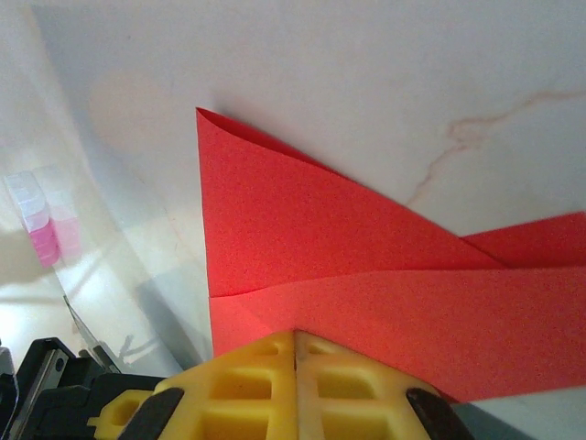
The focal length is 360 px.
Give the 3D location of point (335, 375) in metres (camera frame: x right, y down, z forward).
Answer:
(0.009, 0.031, 0.071)

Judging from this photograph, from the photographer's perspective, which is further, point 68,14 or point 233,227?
point 68,14

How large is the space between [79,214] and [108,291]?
7.2cm

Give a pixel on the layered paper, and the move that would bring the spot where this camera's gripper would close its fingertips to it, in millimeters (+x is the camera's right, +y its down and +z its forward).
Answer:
[320, 248], offset (5, -28, -20)

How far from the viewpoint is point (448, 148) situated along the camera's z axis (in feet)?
0.158

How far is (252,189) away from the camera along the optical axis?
0.081 meters

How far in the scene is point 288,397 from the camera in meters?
0.061

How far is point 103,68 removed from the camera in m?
0.126

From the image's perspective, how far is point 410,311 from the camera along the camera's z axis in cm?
6.3

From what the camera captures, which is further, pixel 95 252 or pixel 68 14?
pixel 95 252

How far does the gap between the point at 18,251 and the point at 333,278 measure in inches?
28.71

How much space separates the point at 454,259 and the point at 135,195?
132 millimetres

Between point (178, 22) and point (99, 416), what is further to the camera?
point (99, 416)

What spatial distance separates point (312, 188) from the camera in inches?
2.71

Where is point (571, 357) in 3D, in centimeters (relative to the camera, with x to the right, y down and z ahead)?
(3.7, 1.8, 4.7)

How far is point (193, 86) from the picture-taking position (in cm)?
8.8

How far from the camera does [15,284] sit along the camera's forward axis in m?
0.623
